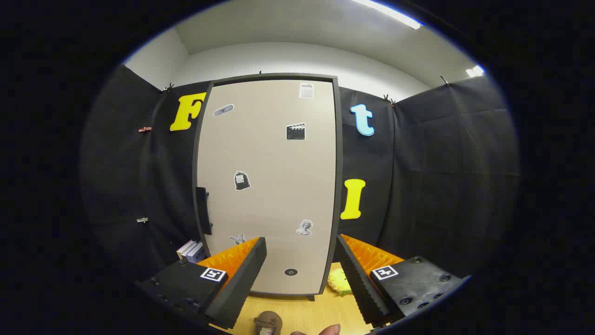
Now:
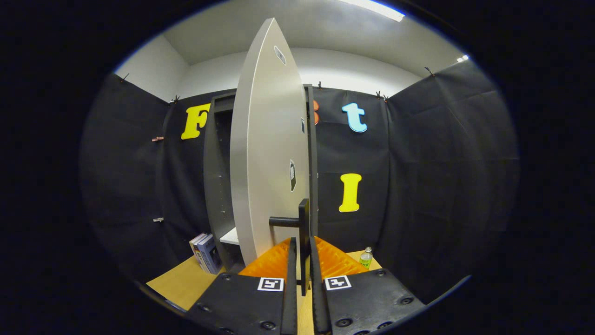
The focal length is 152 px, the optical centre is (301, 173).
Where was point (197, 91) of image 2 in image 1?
[193, 80]
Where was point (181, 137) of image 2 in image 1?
[170, 128]
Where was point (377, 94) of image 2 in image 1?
[385, 97]
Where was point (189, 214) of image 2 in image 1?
[175, 216]
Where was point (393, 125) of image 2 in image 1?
[399, 131]
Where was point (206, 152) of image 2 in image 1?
[197, 147]
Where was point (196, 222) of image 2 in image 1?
[183, 226]
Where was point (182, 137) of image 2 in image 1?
[171, 128]
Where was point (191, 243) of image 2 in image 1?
[179, 252]
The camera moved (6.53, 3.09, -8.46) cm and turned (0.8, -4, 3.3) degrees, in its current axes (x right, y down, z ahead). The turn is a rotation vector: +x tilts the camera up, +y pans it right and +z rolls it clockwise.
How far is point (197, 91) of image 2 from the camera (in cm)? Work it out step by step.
Match in image 1: (193, 80)
Lens distortion: too large to triangulate
Depth by eye ≈ 92.0 cm
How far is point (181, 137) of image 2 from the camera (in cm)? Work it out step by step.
Match in image 1: (170, 128)
Lens distortion: too large to triangulate
Depth by eye ≈ 83.3 cm
